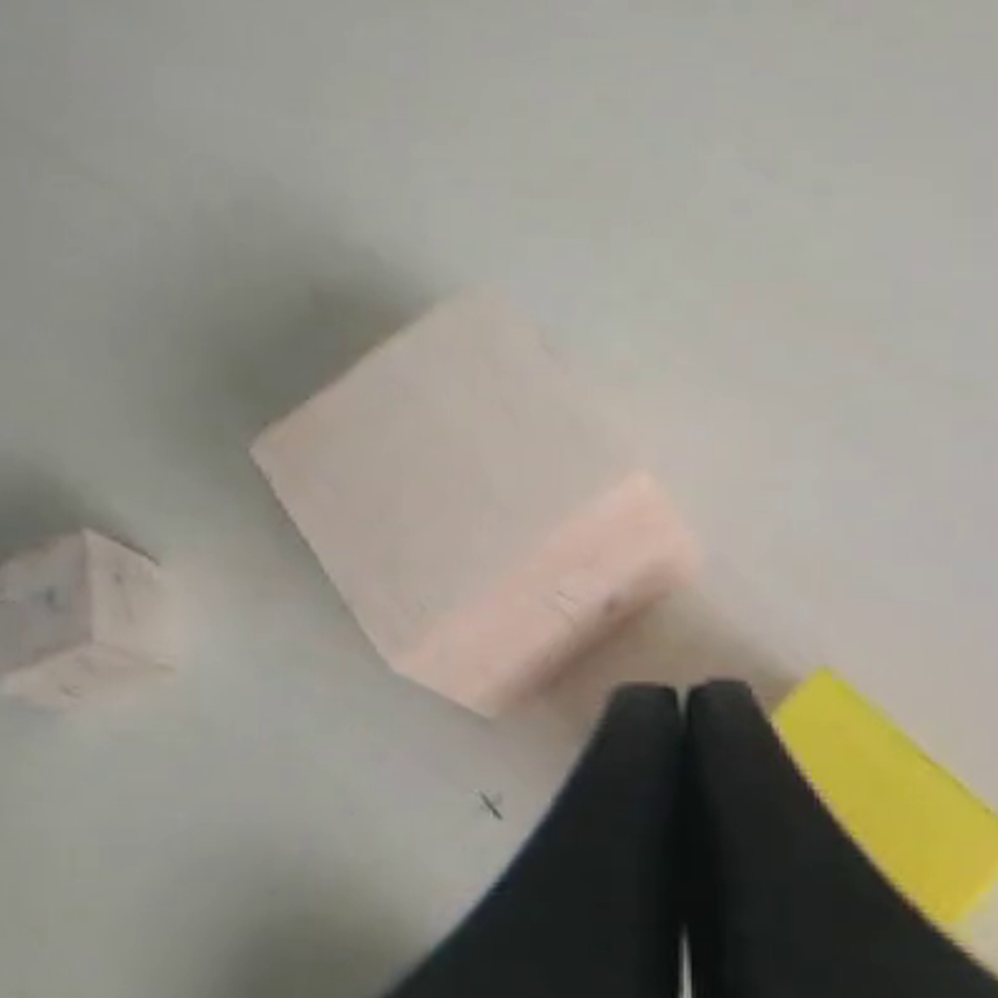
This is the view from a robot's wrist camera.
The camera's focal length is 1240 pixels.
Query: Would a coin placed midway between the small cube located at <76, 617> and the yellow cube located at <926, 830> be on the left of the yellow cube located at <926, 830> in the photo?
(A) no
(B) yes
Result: (B)
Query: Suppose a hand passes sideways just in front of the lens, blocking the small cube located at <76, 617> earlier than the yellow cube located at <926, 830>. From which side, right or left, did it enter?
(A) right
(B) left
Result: (B)
